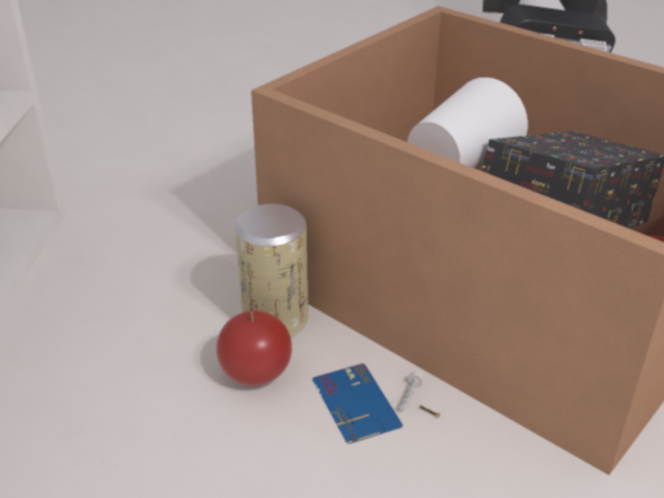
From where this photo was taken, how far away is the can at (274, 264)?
around 744 mm

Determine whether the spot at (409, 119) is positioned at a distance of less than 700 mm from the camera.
no

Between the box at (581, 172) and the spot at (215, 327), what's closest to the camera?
the box at (581, 172)

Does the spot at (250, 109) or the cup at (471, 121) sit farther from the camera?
the spot at (250, 109)

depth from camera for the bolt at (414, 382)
around 744 mm

